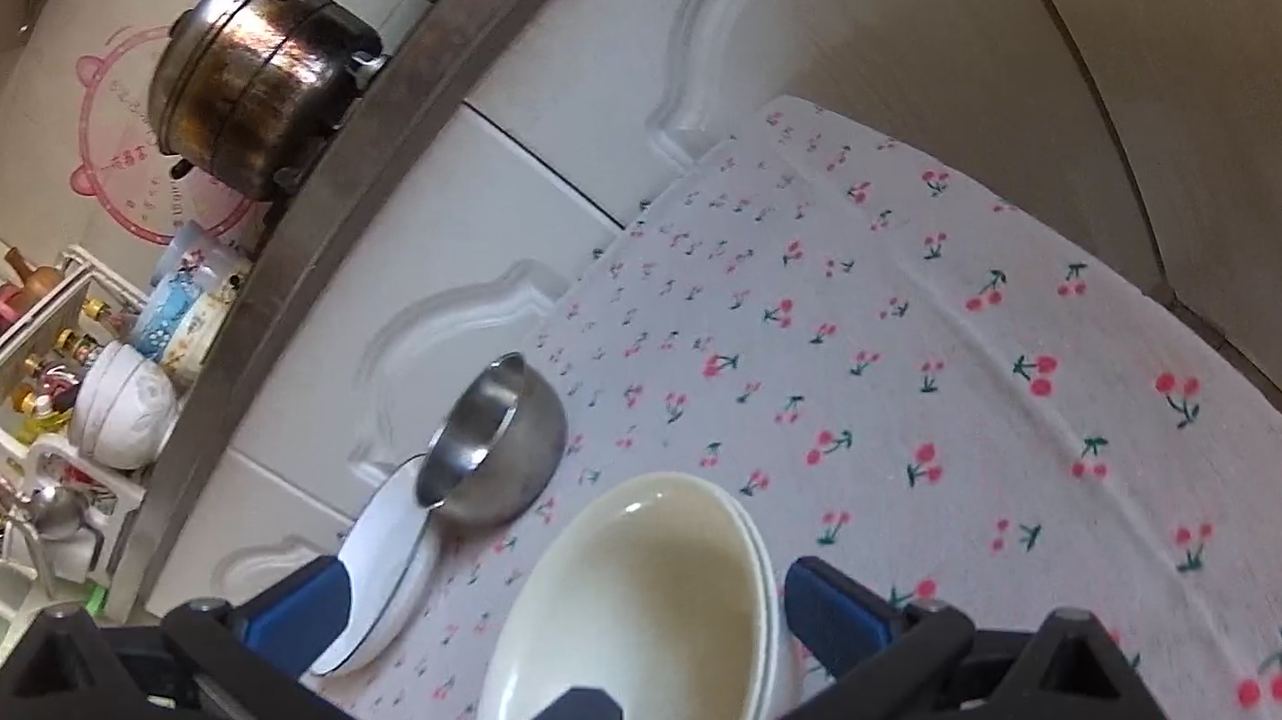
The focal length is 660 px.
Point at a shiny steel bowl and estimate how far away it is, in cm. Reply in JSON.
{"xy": [496, 453], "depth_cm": 31.1}
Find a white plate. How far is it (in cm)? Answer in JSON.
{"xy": [387, 553], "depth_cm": 45.2}
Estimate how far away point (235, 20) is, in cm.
50.8
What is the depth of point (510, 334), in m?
0.507
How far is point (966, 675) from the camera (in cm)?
7.4
